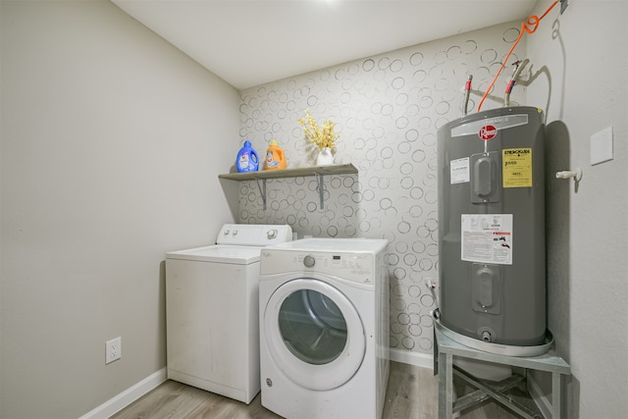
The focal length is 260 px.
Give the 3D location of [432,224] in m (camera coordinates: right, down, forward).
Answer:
(0.83, 0.10, 1.80)

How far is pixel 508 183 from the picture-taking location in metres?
1.09

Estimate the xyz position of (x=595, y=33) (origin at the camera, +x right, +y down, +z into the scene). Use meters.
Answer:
(1.04, -0.65, 0.95)

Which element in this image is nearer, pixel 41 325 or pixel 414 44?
pixel 41 325

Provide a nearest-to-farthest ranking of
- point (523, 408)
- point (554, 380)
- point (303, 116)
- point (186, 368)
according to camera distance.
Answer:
point (554, 380), point (523, 408), point (186, 368), point (303, 116)

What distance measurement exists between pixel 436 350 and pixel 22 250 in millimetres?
2244

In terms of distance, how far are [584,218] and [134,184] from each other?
7.33 feet

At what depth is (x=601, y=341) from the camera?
898mm

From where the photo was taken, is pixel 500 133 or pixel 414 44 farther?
pixel 414 44

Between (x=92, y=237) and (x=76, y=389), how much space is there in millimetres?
750

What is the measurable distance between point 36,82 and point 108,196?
0.58 m

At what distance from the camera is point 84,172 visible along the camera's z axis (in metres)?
1.34

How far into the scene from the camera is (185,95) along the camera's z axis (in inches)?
76.1

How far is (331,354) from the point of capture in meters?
1.33

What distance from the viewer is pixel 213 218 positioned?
217 cm

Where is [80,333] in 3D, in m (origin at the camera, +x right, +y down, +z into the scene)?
(-1.18, 0.63, 1.30)

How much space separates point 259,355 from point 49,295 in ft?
3.57

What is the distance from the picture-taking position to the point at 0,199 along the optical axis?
41.6 inches

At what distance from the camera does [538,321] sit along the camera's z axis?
110cm

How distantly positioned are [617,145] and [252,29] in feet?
6.25

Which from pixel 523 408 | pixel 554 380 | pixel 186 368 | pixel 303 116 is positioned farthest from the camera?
pixel 303 116

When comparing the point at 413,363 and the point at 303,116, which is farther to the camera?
the point at 303,116

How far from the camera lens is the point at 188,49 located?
6.23 feet
